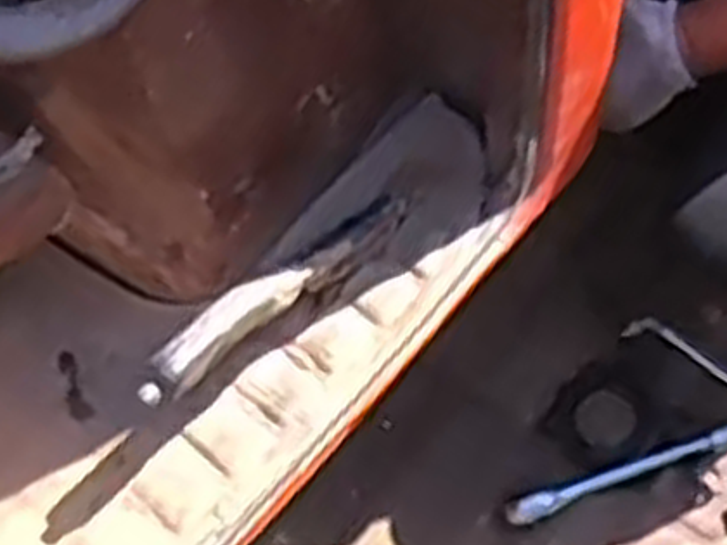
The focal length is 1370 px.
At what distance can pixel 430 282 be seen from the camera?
3.179 ft

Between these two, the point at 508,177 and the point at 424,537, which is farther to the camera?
the point at 424,537

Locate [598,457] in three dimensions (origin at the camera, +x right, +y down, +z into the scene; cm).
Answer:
(23.4, 18.6, 135.8)

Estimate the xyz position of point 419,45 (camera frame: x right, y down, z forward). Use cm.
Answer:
(4.1, -16.3, 98.6)

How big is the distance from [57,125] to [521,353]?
25.01 inches

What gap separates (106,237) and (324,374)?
0.17 meters

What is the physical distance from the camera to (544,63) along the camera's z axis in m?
0.83

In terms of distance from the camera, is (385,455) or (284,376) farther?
(385,455)

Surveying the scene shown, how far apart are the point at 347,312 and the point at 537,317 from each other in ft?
1.35

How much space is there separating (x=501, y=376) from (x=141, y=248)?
525mm

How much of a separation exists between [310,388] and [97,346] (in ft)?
0.52

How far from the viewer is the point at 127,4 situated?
2.439ft

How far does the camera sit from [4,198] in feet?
2.40

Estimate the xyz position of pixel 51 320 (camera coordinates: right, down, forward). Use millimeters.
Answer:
(-211, 33, 984)

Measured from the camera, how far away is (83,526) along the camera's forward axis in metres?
0.93

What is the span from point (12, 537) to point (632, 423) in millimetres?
639

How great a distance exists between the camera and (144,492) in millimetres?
937

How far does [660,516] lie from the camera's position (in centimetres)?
128.0

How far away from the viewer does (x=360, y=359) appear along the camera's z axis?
0.95 m

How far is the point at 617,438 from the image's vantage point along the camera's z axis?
1.35 m
